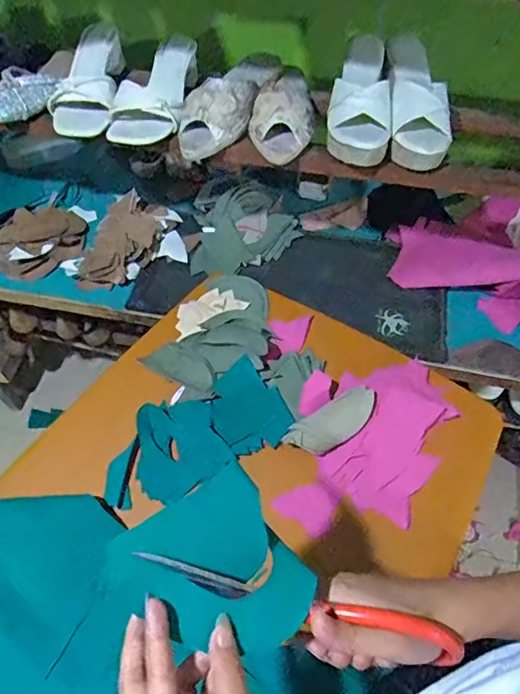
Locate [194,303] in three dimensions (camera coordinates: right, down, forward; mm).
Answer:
(-99, -66, 770)

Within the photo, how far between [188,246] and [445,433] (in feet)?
1.903

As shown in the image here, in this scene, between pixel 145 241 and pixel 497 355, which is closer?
pixel 497 355

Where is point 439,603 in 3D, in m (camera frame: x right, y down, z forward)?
(0.116, 0.166, 0.327)

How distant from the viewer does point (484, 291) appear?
903 millimetres

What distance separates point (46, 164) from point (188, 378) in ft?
2.397

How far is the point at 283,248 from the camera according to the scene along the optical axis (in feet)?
3.320

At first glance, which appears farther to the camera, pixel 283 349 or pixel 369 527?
pixel 283 349

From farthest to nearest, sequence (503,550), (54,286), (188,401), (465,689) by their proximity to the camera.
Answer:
(503,550) → (54,286) → (188,401) → (465,689)

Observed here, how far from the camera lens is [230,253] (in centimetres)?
96.7

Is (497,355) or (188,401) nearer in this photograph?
(188,401)

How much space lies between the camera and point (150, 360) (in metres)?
0.684

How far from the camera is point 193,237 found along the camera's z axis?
975 millimetres

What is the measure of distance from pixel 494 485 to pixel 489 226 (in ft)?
2.286

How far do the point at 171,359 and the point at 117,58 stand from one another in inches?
21.01

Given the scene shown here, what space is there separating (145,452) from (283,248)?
529 mm

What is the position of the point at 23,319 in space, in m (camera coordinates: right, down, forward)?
(-0.533, -0.063, 1.153)

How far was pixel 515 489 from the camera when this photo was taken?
1.327m

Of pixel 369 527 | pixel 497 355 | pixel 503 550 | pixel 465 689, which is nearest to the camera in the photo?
pixel 465 689

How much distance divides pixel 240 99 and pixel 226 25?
1.089ft

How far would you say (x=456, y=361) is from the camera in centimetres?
84.8

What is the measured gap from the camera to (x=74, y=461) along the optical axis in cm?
76.3

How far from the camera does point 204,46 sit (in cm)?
101.3
